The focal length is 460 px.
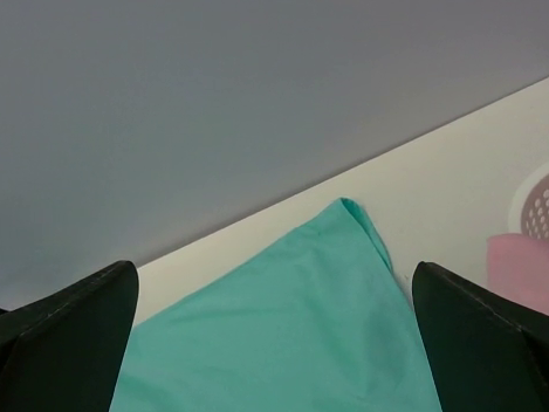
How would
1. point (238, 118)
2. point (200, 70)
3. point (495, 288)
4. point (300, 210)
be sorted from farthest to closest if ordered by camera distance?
point (300, 210) > point (238, 118) > point (200, 70) > point (495, 288)

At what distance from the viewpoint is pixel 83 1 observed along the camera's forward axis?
1.269ft

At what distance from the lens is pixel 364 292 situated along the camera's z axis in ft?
1.624

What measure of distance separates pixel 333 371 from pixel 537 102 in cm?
38.4

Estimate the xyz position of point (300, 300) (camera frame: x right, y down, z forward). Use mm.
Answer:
(29, 107, 526)

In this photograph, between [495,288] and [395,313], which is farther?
[395,313]

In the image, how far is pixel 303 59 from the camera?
0.469 metres

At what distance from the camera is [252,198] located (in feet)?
2.026

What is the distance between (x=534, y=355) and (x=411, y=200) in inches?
18.57

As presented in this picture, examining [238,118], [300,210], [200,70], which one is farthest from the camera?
[300,210]

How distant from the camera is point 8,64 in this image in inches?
16.43

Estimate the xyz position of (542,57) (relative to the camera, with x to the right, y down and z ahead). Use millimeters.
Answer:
(306, -169, 521)

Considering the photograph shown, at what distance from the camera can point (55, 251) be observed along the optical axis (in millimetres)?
631

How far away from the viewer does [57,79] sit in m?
0.437

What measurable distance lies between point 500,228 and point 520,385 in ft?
1.408

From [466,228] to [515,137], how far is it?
5.03 inches

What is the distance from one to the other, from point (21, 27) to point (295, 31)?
0.244 metres

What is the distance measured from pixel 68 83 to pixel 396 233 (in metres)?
0.375

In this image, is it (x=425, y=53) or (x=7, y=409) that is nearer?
(x=7, y=409)

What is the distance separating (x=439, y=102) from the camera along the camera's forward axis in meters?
0.547

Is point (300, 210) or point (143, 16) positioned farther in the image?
point (300, 210)

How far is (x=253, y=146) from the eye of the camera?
54.9 cm

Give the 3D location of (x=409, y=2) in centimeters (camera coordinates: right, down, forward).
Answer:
(13.0, -19.6, 44.2)
